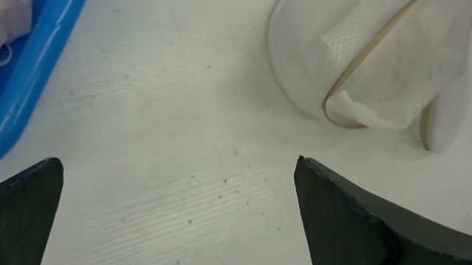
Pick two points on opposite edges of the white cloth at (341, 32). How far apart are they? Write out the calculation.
True span ~ 18.3 cm
Edges: (272, 15), (467, 65)
Span in pixels = sqrt((467 - 272)**2 + (65 - 15)**2) = 201 px
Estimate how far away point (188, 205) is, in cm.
36.2
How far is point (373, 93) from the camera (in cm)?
31.8
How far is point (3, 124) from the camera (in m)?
0.206
